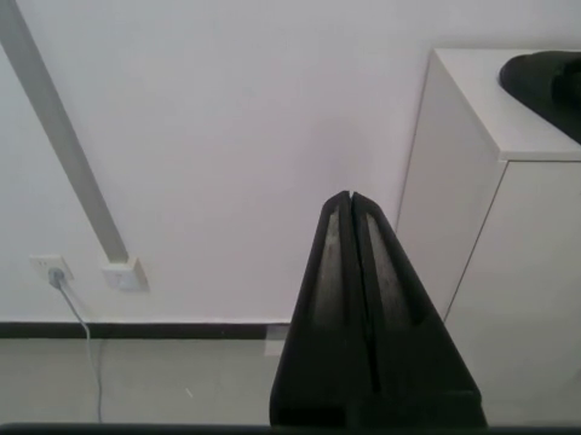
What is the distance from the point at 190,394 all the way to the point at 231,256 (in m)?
0.352

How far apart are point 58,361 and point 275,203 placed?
2.261ft

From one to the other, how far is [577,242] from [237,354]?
783 millimetres

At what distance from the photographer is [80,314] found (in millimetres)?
953

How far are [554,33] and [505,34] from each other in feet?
0.214

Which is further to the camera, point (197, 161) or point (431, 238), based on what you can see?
point (197, 161)

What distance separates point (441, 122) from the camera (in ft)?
1.552

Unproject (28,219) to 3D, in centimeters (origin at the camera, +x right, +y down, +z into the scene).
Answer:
(-47.1, 0.4, 75.2)

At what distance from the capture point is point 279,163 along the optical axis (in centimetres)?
64.7

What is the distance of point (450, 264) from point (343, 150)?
262 millimetres

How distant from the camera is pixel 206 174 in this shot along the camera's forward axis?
668mm

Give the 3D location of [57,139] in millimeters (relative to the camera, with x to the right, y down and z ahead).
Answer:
(-344, -116, 616)

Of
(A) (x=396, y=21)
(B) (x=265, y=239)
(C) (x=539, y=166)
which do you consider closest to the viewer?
(C) (x=539, y=166)

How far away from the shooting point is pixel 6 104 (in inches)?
23.52

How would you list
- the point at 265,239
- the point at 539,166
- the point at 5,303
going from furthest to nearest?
the point at 5,303
the point at 265,239
the point at 539,166

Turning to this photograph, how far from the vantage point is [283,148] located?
628 millimetres

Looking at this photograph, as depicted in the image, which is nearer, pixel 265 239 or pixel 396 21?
pixel 396 21

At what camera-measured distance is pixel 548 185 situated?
320 mm

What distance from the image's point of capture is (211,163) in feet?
2.140

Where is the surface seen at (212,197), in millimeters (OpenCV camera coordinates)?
(-133, -34, 700)

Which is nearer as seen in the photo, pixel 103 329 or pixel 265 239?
pixel 265 239

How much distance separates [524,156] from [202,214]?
543 mm

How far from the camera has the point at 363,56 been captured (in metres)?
0.529
